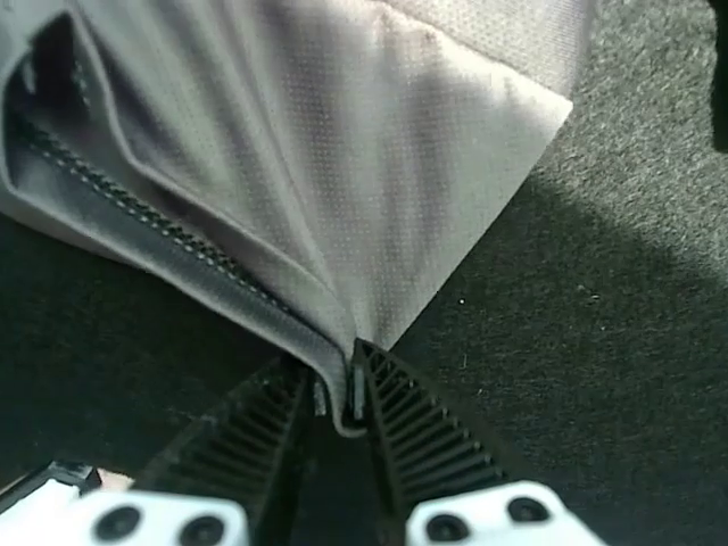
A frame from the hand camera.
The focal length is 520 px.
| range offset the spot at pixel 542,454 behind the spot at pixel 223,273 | 5 centimetres. |
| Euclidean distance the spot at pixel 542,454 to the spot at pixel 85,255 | 16 centimetres. |
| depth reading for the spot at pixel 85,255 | 15 centimetres. |
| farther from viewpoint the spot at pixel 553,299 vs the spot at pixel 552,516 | The spot at pixel 553,299. |
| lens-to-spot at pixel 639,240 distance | 15 centimetres. |
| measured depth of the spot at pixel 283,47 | 12 centimetres. |
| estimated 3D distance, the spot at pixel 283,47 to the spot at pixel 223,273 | 6 centimetres. |
